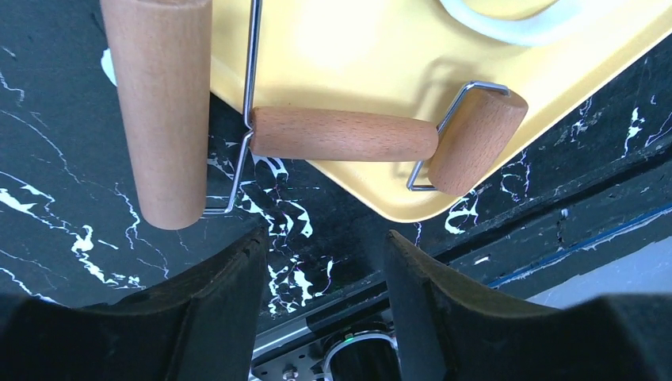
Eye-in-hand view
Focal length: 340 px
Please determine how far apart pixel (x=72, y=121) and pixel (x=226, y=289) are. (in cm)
12.3 cm.
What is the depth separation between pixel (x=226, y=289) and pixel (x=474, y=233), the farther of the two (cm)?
18.7 cm.
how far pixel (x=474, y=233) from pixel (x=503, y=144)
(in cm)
12.1 cm.
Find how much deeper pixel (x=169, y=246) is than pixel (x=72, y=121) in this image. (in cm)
5.6 cm.
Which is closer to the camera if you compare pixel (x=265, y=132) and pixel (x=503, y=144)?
Pixel (x=265, y=132).
